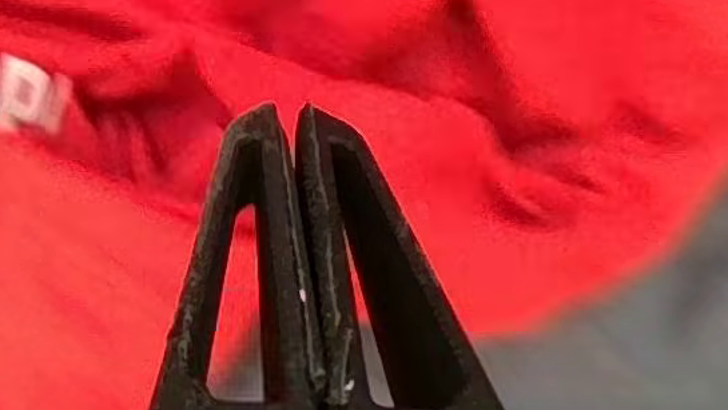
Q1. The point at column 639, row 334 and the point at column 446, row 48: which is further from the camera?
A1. The point at column 639, row 334 is more distant.

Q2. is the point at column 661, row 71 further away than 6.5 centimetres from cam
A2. yes

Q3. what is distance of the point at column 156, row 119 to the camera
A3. 17.7 centimetres, roughly.

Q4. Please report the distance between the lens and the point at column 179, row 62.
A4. Looks like 16.8 centimetres.

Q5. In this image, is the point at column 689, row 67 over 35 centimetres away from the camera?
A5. no

